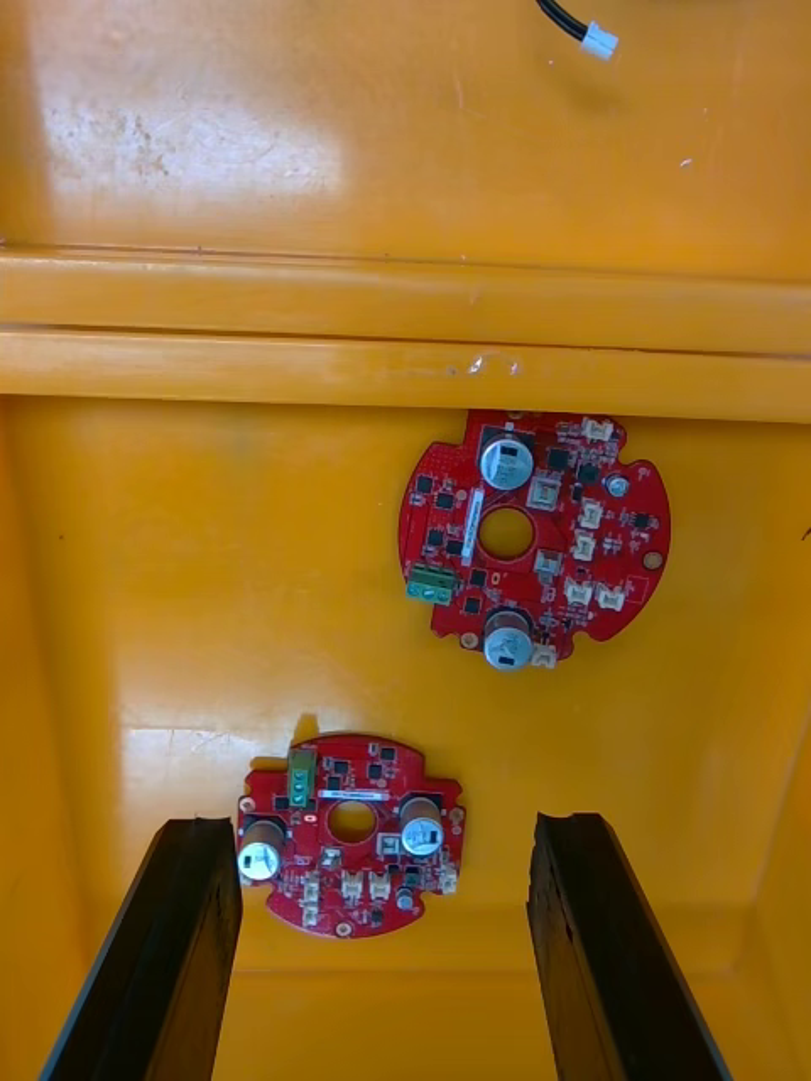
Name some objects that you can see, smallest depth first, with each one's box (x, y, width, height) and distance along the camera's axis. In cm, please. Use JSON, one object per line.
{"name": "white cable connector", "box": [581, 22, 37, 39], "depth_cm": 16.3}
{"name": "yellow plastic bin", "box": [0, 0, 811, 1081], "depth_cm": 20.6}
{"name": "red circuit board", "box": [399, 410, 272, 257], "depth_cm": 22.2}
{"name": "red circuit board", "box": [238, 735, 228, 204], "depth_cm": 26.9}

